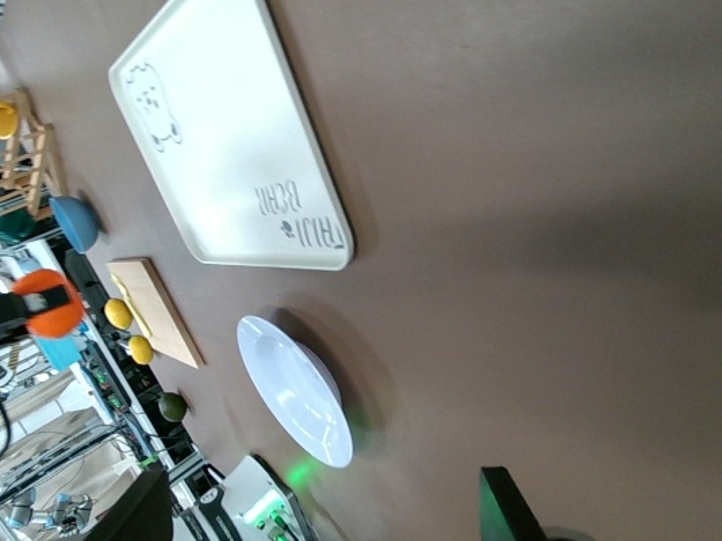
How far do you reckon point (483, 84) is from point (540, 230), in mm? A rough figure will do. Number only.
89
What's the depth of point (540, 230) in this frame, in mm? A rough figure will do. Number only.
307
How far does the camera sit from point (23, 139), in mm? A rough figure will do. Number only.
1057
